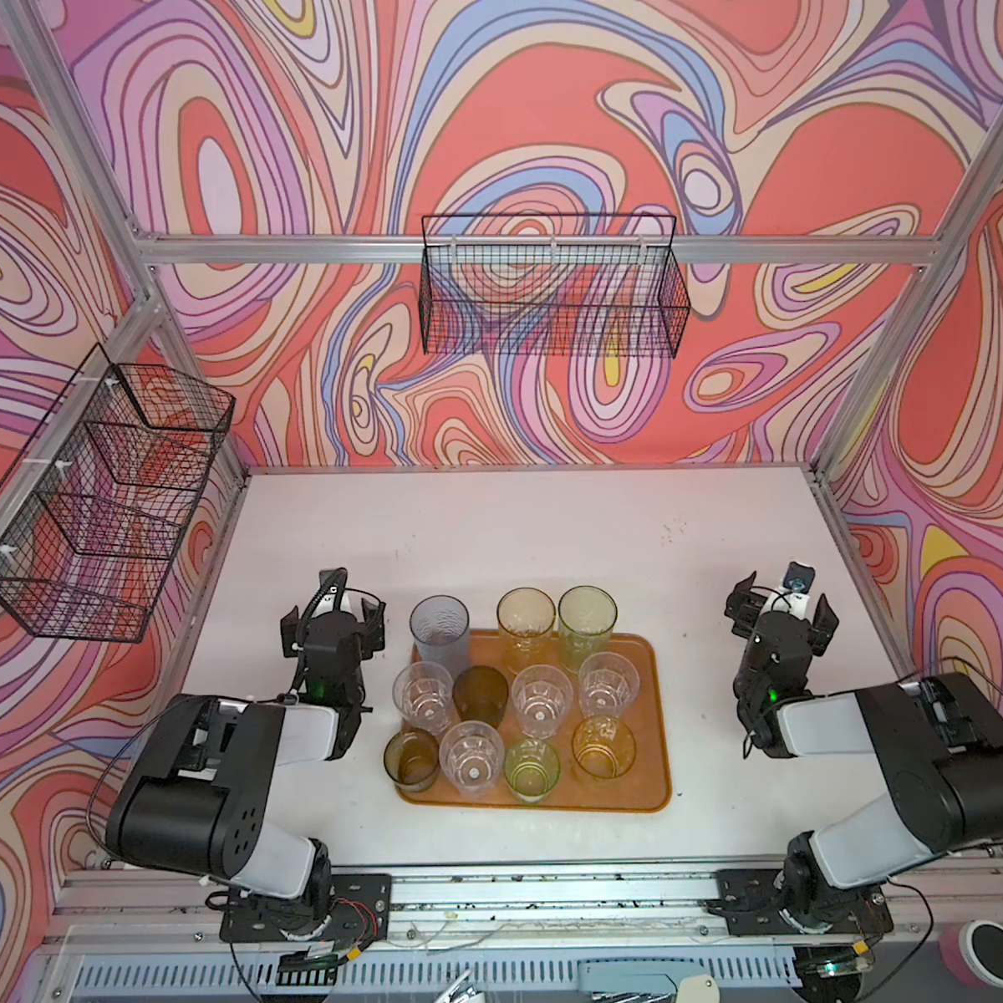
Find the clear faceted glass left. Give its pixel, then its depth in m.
(422, 695), 0.913 m
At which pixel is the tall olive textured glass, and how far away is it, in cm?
(481, 692), 85.3 cm
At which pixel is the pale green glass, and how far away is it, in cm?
(533, 770), 85.5 cm
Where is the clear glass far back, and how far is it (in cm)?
(608, 683), 91.6 cm
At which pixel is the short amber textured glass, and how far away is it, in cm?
(411, 756), 85.5 cm
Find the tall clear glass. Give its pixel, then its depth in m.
(542, 699), 0.914 m
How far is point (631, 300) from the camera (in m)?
1.018
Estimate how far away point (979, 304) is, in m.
0.860
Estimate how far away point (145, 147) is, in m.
0.819
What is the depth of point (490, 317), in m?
1.031
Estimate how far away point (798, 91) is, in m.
0.788
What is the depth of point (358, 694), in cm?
77.0
